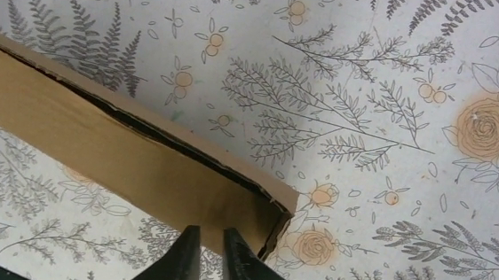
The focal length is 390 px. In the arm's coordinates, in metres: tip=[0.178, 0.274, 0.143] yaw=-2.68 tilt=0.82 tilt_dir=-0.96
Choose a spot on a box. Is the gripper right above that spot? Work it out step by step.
Box: at (163, 167)
Where the gripper would land: (214, 232)
Error right in the picture: about -0.020 m
Error up in the picture: about 0.027 m
Picture right, in the arm's axes = (cos(yaw), sin(yaw)) = (cos(-2.68), sin(-2.68)) = (-0.895, -0.445)
Picture up, in the arm's axes = (-sin(yaw), cos(yaw)) = (0.445, -0.895)
Move = error right * picture right + error up * picture up = -0.020 * (-0.895, -0.445) + 0.027 * (0.445, -0.895) = (0.030, -0.015) m
New position = tip + move = (0.178, 0.274) + (0.030, -0.015) = (0.208, 0.259) m
Length of the move = sqrt(0.030^2 + (-0.015)^2) = 0.034 m
Lined up (within 0.02 m)? 0.034 >= 0.02, so no
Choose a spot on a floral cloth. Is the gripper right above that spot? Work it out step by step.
Floral cloth: at (388, 83)
Where the gripper would land: (214, 232)
Error right in the picture: about 0.101 m
Error up in the picture: about 0.082 m
Picture right, in the arm's axes = (cos(yaw), sin(yaw)) = (cos(-2.68), sin(-2.68)) = (-0.895, -0.445)
Picture up, in the arm's axes = (-sin(yaw), cos(yaw)) = (0.445, -0.895)
Move = error right * picture right + error up * picture up = 0.101 * (-0.895, -0.445) + 0.082 * (0.445, -0.895) = (-0.054, -0.118) m
New position = tip + move = (0.178, 0.274) + (-0.054, -0.118) = (0.124, 0.156) m
Length of the move = sqrt((-0.054)^2 + (-0.118)^2) = 0.130 m
Lined up (within 0.02 m)? 0.130 >= 0.02, so no
